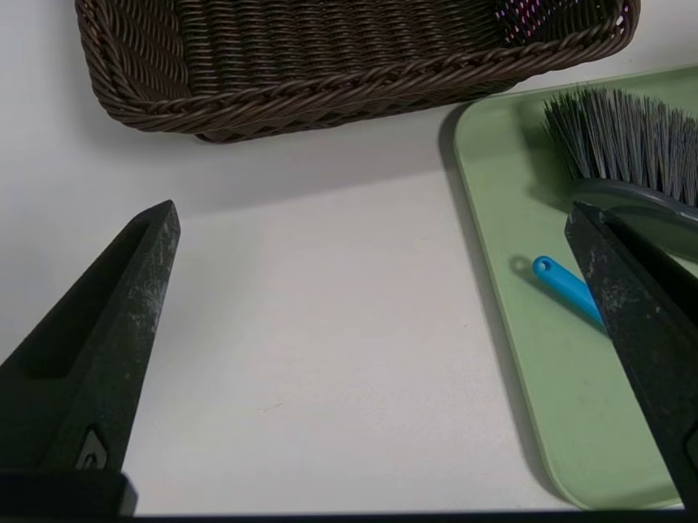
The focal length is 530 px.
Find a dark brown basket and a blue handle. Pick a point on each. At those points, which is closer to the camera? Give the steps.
Dark brown basket: at (342, 28), depth ≈ 38.4 cm
Blue handle: at (566, 287), depth ≈ 31.7 cm
Compare the depths: 31.7 < 38.4
Closer to the camera: blue handle
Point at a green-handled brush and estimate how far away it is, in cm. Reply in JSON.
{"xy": [676, 174], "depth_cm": 31.3}
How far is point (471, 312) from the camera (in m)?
0.332
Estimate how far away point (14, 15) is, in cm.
39.9
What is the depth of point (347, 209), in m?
0.353
